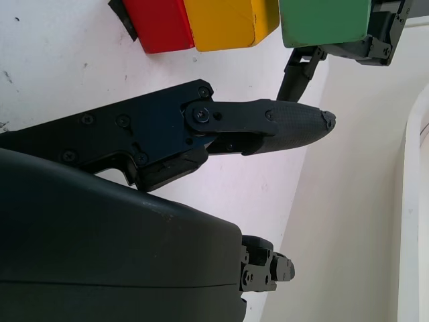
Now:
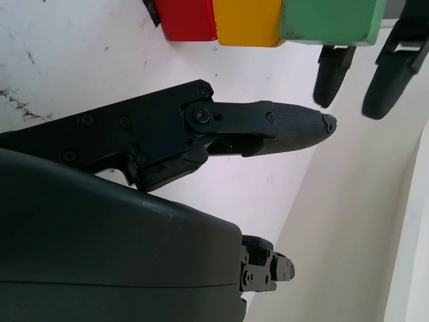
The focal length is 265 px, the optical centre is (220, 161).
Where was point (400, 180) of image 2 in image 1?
[393, 175]
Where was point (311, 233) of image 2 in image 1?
[312, 236]
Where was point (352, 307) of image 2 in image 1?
[363, 308]
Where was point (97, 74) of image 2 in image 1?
[78, 89]
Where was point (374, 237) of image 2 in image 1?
[375, 233]
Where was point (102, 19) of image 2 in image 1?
[78, 36]
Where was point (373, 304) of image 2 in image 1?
[384, 302]
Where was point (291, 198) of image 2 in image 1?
[288, 204]
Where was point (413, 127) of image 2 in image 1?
[398, 122]
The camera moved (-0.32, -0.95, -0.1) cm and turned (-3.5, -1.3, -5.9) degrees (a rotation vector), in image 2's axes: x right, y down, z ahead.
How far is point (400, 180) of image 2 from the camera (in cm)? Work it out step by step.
Same point in image 1: (393, 175)
Lens distortion: small
With the camera's turn undone = (393, 175) rotated by (3.5, 1.3, 5.9) degrees = (400, 177)
Disparity in y = 177 - 180 = -3 px, too small to triangulate
Estimated depth: about 73.4 cm
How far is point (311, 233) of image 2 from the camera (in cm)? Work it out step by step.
Same point in image 1: (312, 236)
Lens distortion: small
With the camera's turn undone = (312, 236) rotated by (3.5, 1.3, 5.9) degrees = (310, 229)
Disparity in y = 229 - 233 = -4 px, too small to triangulate
Estimated depth: about 67.3 cm
